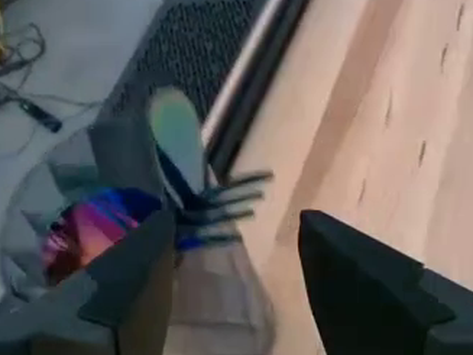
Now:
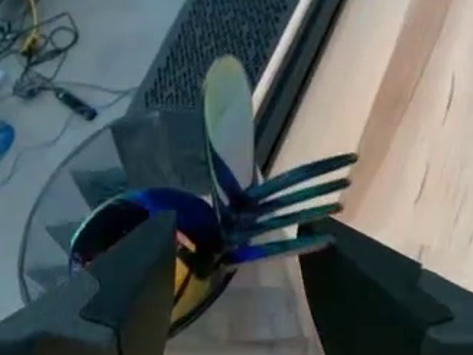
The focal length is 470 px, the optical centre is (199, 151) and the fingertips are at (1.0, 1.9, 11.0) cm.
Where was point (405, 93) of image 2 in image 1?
[351, 108]
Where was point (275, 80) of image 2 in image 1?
[233, 97]
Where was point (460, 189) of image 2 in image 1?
[395, 192]
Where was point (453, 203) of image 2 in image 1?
[388, 205]
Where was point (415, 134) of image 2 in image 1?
[358, 144]
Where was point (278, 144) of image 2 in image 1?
[237, 151]
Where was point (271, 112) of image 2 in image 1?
[229, 125]
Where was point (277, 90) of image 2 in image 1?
[235, 106]
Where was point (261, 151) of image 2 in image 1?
[219, 159]
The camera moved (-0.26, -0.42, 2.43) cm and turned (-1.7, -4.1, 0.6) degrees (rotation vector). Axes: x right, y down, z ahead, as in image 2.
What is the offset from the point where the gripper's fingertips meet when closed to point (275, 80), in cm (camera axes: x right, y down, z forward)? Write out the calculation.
Match in image 1: (233, 97)
Lens distortion: small
Without the rotation = (233, 97) rotated by (1.7, 4.1, -0.6) degrees = (267, 82)
Disparity in x = 267 - 275 = -8 px, too small to triangulate
Estimated depth ≈ 35.6 cm
Right of the camera = (x - centre x) * depth / focal length = (275 - 199) * 35.6 / 470 = 5.8 cm
Down from the camera = (y - centre y) * depth / focal length = (80 - 151) * 35.6 / 470 = -5.4 cm
From the fingertips = (right, down, depth) - fingertips = (5.8, -5.4, 35.6) - (1.0, 1.9, 11.0) = (4.8, -7.3, 24.6) cm
Is that point where the fingertips would close? no
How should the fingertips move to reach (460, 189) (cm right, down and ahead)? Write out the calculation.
Match in image 1: (395, 192)
Lens distortion: small, but the parallax is too slight for a reliable depth
Estimated depth ≈ 26.8 cm
Right of the camera = (x - centre x) * depth / focal length = (460 - 199) * 26.8 / 470 = 14.9 cm
Down from the camera = (y - centre y) * depth / focal length = (189 - 151) * 26.8 / 470 = 2.2 cm
From the fingertips = (right, down, depth) - fingertips = (14.9, 2.2, 26.8) - (1.0, 1.9, 11.0) = (13.9, 0.3, 15.8) cm
Is that point where the fingertips would close? no
